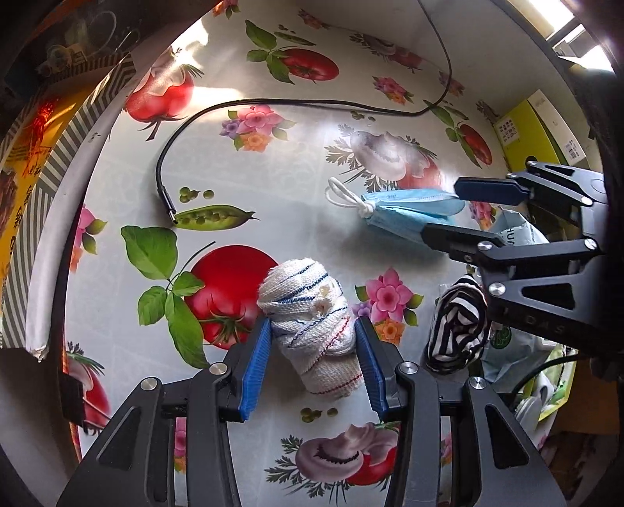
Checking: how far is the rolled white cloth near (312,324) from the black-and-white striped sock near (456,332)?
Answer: Around 116 mm.
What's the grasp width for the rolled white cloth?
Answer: Maybe 43 mm.
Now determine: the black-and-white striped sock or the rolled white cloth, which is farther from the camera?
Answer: I'd go with the black-and-white striped sock.
